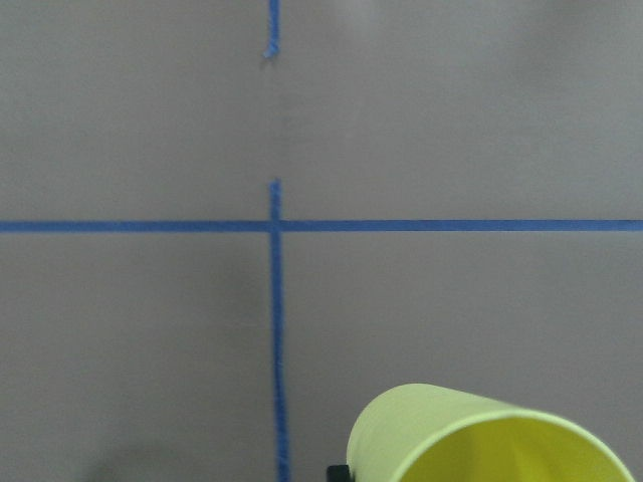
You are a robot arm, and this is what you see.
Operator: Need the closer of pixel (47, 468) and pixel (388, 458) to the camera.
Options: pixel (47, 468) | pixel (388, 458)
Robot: pixel (388, 458)
